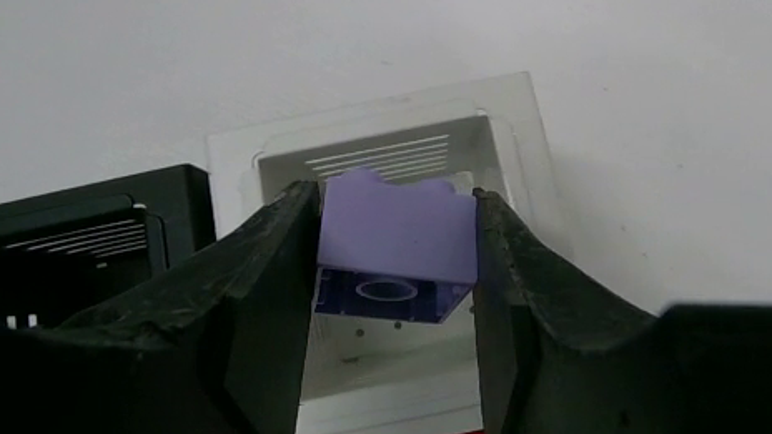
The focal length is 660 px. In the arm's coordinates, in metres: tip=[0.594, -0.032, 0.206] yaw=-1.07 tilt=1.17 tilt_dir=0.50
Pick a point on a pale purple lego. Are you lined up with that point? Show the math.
Pale purple lego: at (388, 236)
Going straight down, the gripper lands at: (394, 202)
Gap right in the picture ≈ 0.000 m
Gap up in the picture ≈ -0.010 m
Picture right, in the arm's axes = (cos(yaw), sin(yaw)) = (cos(-1.07), sin(-1.07)) = (0.480, -0.877)
Picture up, in the arm's axes = (-sin(yaw), cos(yaw)) = (0.877, 0.480)
Move = gap right × picture right + gap up × picture up = 0.000 × (0.480, -0.877) + (-0.010) × (0.877, 0.480) = (-0.009, -0.005) m
New position = tip + move = (0.594, -0.032) + (-0.009, -0.005) = (0.585, -0.037) m
Length of the move = √((-0.009)² + (-0.005)²) = 0.010 m
Lined up (within 0.02 m)? 0.010 < 0.02, so yes
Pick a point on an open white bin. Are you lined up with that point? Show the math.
Open white bin: at (506, 120)
Going straight down, the gripper lands at: (394, 202)
Gap right in the picture ≈ 0.034 m
Gap up in the picture ≈ 0.036 m
Picture right, in the arm's axes = (cos(yaw), sin(yaw)) = (cos(-1.07), sin(-1.07)) = (0.480, -0.877)
Picture up, in the arm's axes = (-sin(yaw), cos(yaw)) = (0.877, 0.480)
Move = gap right × picture right + gap up × picture up = 0.034 × (0.480, -0.877) + 0.036 × (0.877, 0.480) = (0.048, -0.013) m
New position = tip + move = (0.594, -0.032) + (0.048, -0.013) = (0.642, -0.045) m
Length of the move = √(0.048² + (-0.013)²) = 0.050 m
Lined up (within 0.02 m)? 0.050 ≥ 0.02, so no
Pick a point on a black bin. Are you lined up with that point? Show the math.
Black bin: at (47, 231)
Going straight down, the gripper lands at: (394, 202)
Gap right in the picture ≈ -0.115 m
Gap up in the picture ≈ 0.000 m
Picture right, in the arm's axes = (cos(yaw), sin(yaw)) = (cos(-1.07), sin(-1.07)) = (0.480, -0.877)
Picture up, in the arm's axes = (-sin(yaw), cos(yaw)) = (0.877, 0.480)
Move = gap right × picture right + gap up × picture up = -0.115 × (0.480, -0.877) + 0.000 × (0.877, 0.480) = (-0.055, 0.101) m
New position = tip + move = (0.594, -0.032) + (-0.055, 0.101) = (0.539, 0.069) m
Length of the move = √((-0.055)² + 0.101²) = 0.115 m
Lined up (within 0.02 m)? 0.115 ≥ 0.02, so no
